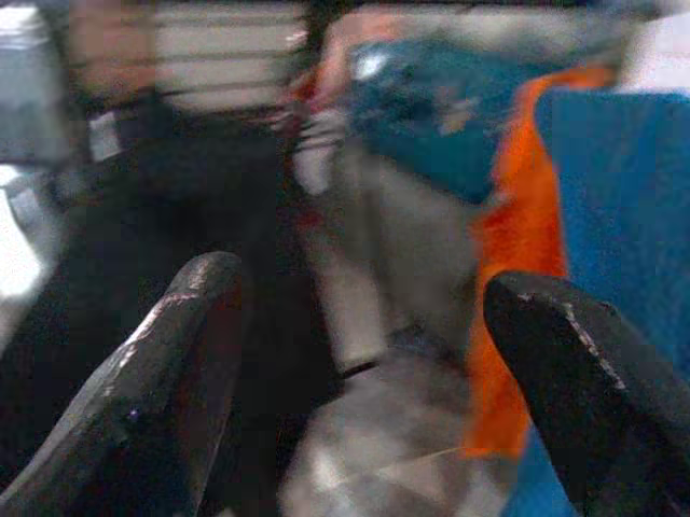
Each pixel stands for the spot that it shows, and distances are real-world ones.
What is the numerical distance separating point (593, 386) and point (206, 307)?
0.204 feet

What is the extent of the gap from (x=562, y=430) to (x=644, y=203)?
0.622ft

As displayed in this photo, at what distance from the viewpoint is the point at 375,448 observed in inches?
34.80

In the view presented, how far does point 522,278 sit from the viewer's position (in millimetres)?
89

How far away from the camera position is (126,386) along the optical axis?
0.196 feet

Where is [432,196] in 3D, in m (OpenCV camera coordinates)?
(0.177, -0.130, 0.906)

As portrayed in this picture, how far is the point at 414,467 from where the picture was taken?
856 millimetres

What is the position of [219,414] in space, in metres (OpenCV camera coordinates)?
(-0.023, 0.028, 0.079)

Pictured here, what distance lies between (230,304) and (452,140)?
2.750 ft

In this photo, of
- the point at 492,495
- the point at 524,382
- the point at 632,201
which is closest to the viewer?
the point at 524,382

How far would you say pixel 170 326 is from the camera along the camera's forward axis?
0.225 feet

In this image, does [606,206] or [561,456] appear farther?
[606,206]

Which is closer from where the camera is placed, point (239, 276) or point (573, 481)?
point (573, 481)

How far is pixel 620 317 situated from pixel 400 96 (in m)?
0.953

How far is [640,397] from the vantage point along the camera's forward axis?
5.8 centimetres

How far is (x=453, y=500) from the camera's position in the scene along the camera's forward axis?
2.677ft

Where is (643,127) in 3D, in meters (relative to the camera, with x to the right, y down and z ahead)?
(0.146, -0.065, 0.215)

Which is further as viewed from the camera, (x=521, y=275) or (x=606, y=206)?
(x=606, y=206)

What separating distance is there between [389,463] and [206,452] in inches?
34.54

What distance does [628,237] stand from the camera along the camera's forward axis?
231 millimetres

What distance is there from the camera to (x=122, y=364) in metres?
0.063

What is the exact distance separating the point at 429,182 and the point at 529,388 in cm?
86.2

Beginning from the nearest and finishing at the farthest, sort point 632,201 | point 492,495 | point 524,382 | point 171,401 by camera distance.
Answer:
point 171,401 < point 524,382 < point 632,201 < point 492,495
